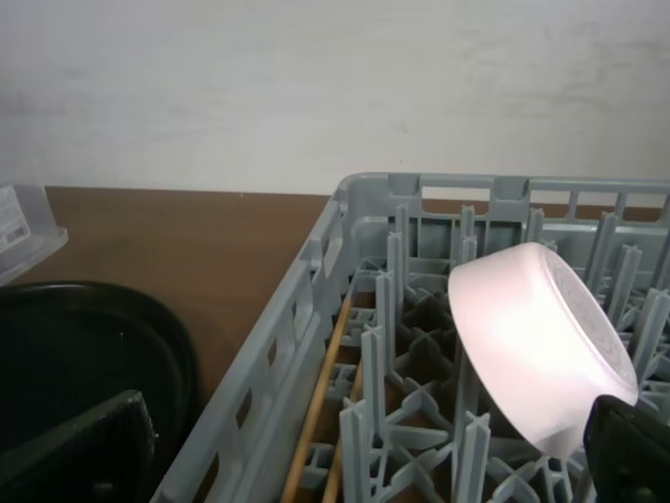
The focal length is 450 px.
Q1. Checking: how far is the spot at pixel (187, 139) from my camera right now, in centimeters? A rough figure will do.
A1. The spot at pixel (187, 139) appears at a camera distance of 66cm.

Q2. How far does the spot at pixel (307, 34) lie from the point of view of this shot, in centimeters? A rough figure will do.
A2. The camera depth at the spot at pixel (307, 34) is 56cm.

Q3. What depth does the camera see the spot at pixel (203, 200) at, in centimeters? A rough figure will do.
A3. The range from the camera to the spot at pixel (203, 200) is 67cm.

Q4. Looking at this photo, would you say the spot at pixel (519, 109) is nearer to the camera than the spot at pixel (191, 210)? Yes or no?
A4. Yes

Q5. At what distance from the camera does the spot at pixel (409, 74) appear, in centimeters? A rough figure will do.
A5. The camera's distance to the spot at pixel (409, 74) comes out to 55cm.

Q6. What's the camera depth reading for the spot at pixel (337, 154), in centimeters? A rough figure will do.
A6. The spot at pixel (337, 154) has a depth from the camera of 62cm.

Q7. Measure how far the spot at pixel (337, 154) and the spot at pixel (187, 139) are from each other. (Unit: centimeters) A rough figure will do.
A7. Taking depth into account, the spot at pixel (337, 154) and the spot at pixel (187, 139) are 22cm apart.

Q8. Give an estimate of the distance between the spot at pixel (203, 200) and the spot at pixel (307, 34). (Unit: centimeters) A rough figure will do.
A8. The estimated distance from the spot at pixel (307, 34) to the spot at pixel (203, 200) is 27cm.

